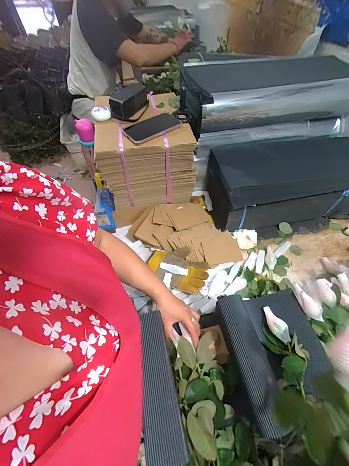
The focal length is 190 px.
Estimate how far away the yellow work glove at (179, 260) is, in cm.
63.0
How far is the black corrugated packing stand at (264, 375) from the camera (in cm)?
42.4
